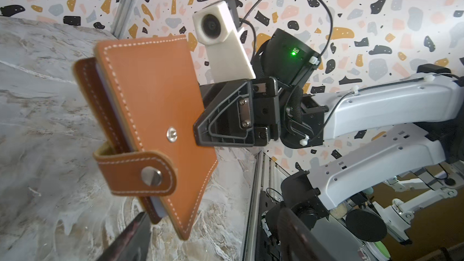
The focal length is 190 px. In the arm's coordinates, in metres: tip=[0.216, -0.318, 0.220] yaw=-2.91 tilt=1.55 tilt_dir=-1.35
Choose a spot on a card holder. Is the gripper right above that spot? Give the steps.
Card holder: pixel (148, 102)
Spot straight below the gripper: below the image
Offset right in the image ≈ -0.055 m
Offset up in the image ≈ 0.036 m
Image right, in the arm's axes = (cos(yaw), sin(yaw)) = (cos(-2.91), sin(-2.91)) = (-0.973, -0.230)
Image up, in the arm's axes = (-sin(yaw), cos(yaw)) = (0.230, -0.973)
Move = offset right × image right + offset up × image up = -0.055 × (-0.973, -0.230) + 0.036 × (0.230, -0.973) = (0.062, -0.022) m
New position = tip + move = (0.216, -0.318) + (0.062, -0.022) = (0.278, -0.340) m
Length of the move = √(0.062² + (-0.022)²) = 0.066 m
Lined up (within 0.02 m)? 0.066 ≥ 0.02, so no
